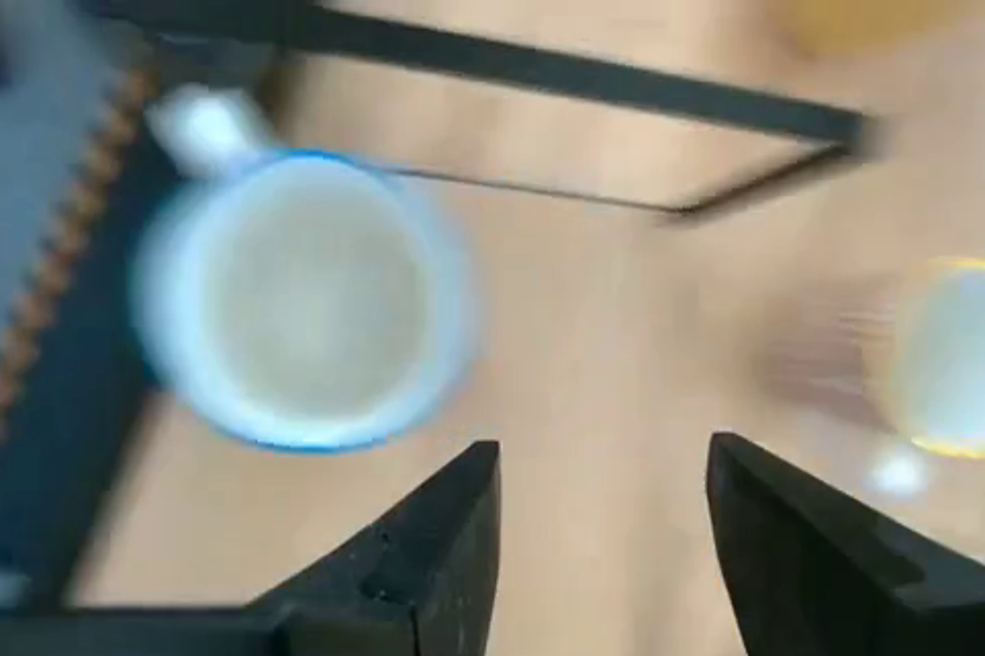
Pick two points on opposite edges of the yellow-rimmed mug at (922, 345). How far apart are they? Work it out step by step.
Physical size ≈ 8.1 cm
Endpoints: (886, 424), (964, 257)
Size in pixels = sqrt((964 - 886)^2 + (424 - 257)^2) = 184 px
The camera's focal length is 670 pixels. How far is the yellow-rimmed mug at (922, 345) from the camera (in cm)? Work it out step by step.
Depth = focal length * physical size / size in pixels = 670 * 8.1 / 184 = 29.5 cm
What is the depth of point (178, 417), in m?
0.311
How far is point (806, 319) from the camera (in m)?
0.366
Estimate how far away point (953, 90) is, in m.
0.397
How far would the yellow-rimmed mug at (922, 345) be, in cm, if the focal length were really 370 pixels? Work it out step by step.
Depth = focal length * physical size / size in pixels = 370 * 8.1 / 184 = 16.3 cm
